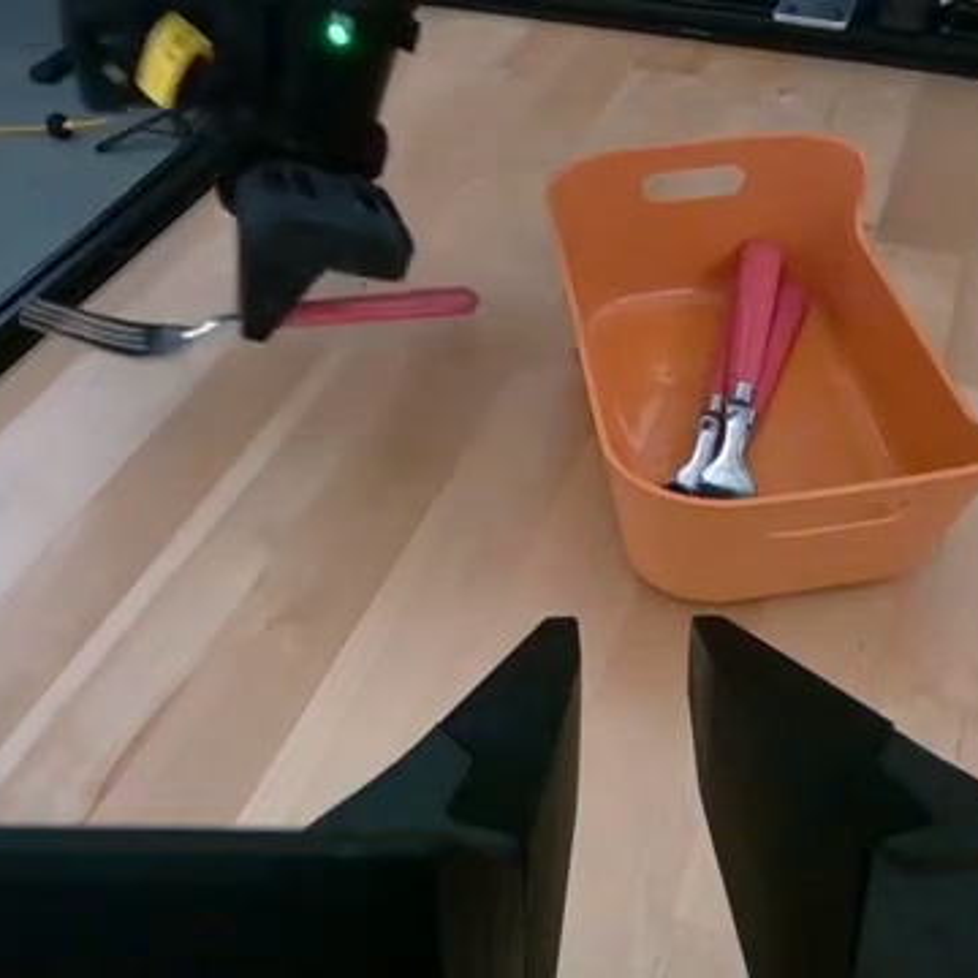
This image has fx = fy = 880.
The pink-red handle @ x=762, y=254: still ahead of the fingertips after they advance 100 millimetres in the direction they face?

yes

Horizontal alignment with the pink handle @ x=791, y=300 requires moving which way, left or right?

right

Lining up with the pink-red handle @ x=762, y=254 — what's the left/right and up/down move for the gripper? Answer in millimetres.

right: 88 millimetres, up: 22 millimetres

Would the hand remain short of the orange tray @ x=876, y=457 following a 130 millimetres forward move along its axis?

yes

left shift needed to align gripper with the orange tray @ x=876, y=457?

no

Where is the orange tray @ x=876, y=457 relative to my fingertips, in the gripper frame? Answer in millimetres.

right: 126 millimetres, down: 54 millimetres, forward: 255 millimetres

